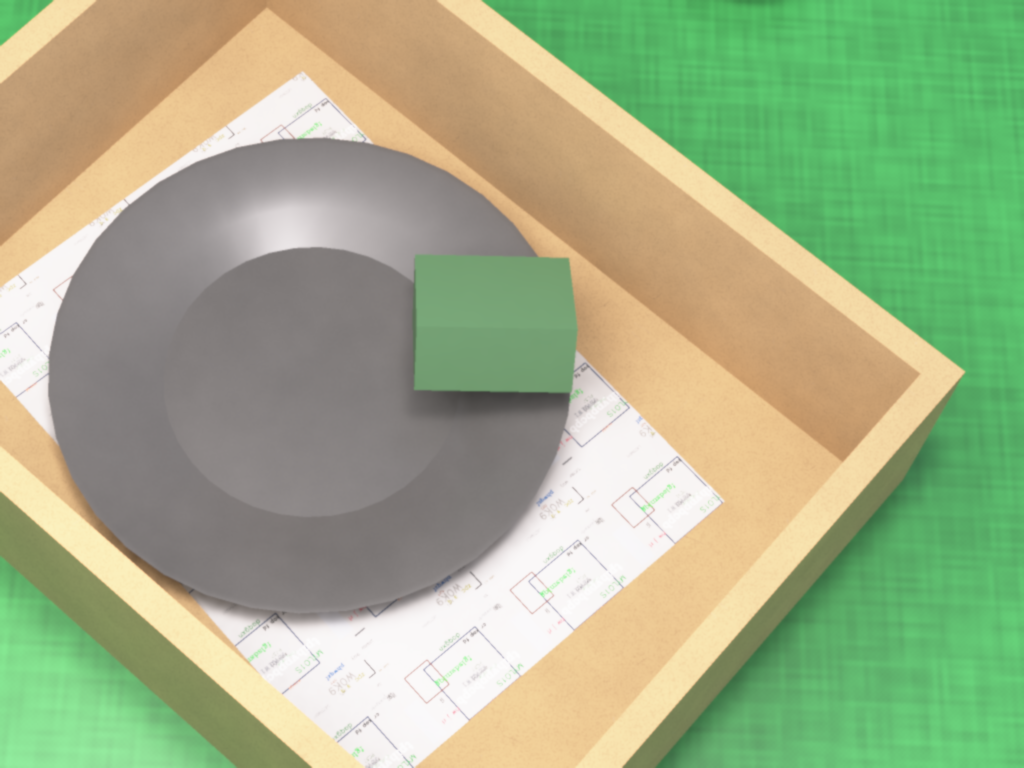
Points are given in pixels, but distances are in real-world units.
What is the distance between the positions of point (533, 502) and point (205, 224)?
0.663 ft

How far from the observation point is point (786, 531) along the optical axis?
2.997ft

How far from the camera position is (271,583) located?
997mm

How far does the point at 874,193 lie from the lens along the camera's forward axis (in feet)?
3.67

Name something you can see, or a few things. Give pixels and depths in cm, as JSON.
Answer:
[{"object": "block", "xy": [493, 323], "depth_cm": 99.0}]

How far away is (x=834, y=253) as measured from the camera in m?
1.10

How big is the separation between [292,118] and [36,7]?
0.14 metres

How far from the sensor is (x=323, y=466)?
3.393 ft

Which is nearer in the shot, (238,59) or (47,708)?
(47,708)

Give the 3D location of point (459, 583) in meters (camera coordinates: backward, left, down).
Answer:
(-1.020, 0.023, 0.088)

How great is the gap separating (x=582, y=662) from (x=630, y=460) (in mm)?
99

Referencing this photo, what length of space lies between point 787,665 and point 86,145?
0.40 meters

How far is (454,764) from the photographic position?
986 millimetres

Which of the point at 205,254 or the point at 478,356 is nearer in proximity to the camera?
the point at 478,356

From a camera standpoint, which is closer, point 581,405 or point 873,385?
point 873,385

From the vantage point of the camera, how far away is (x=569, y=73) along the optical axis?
3.263 feet

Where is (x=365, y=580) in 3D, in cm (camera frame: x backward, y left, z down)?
(-100.0, 6.4, 8.6)

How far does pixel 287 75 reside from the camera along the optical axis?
1121 mm
